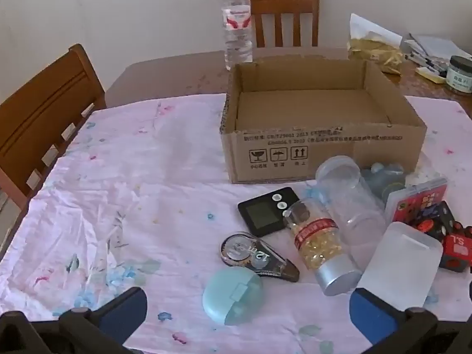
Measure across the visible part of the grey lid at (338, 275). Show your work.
Physical size ≈ 3.6 cm
Opposite edges: (319, 286), (356, 266)
Size in the image = sqrt((356 - 319)^2 + (286 - 266)^2) = 42 px
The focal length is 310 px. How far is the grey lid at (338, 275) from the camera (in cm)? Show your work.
Distance = focal length * physical size / size in the image = 310 * 3.6 / 42 = 26.6 cm
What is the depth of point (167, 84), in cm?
62.9
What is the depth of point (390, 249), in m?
0.265
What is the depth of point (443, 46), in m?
1.057
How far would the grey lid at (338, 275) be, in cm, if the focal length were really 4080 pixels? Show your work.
Distance = focal length * physical size / size in the image = 4080 * 3.6 / 42 = 349.7 cm
